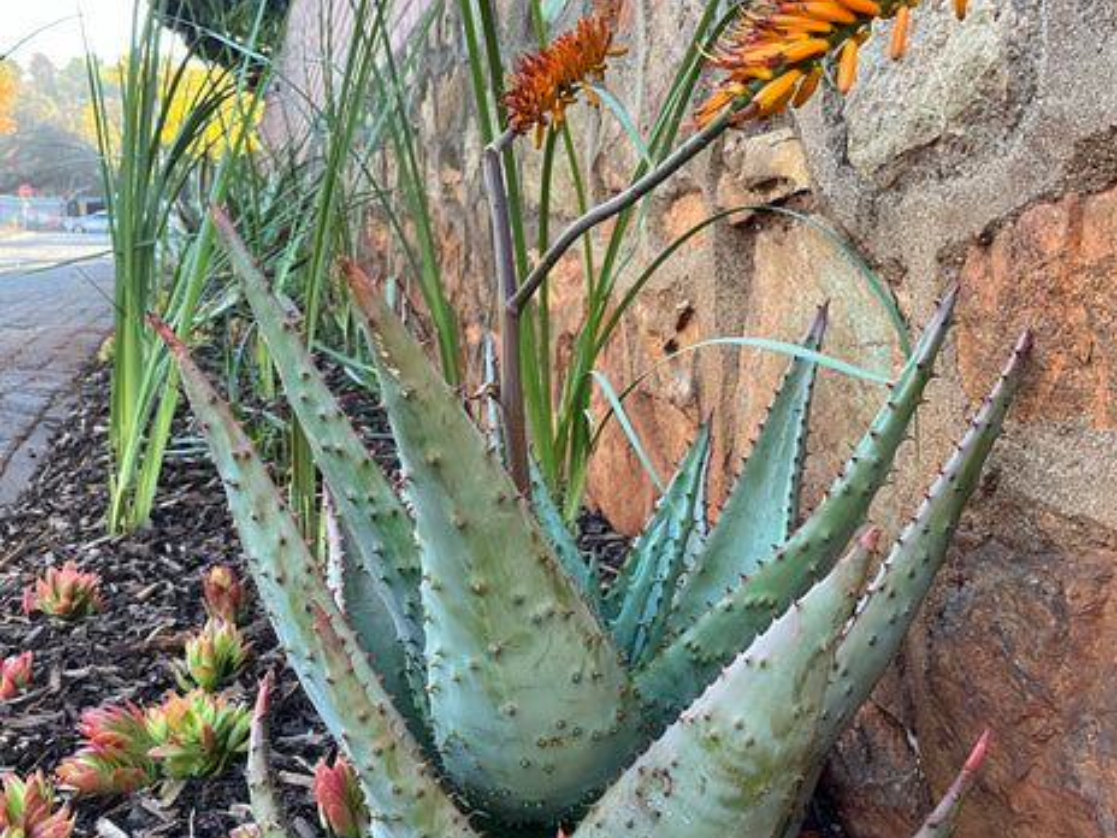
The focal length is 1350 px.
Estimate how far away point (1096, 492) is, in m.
0.827
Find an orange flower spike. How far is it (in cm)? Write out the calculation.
Position in the image: (557, 78)
Edge pixels: (511, 126), (605, 22)
Size in pixels = √((605 − 511)² + (126 − 22)²) = 140 px
Physical size ≈ 7.9 cm
Distance = focal length × physical size / size in pixels = 1350 × 7.9 / 140 = 76.2 cm
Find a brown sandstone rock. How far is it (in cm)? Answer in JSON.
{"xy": [1094, 309], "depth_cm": 82.5}
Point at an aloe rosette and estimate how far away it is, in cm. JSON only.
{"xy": [574, 701], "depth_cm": 78.1}
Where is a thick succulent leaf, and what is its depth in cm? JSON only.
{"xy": [364, 721], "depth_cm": 71.4}
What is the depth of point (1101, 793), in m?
0.835
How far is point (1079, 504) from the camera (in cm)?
84.1
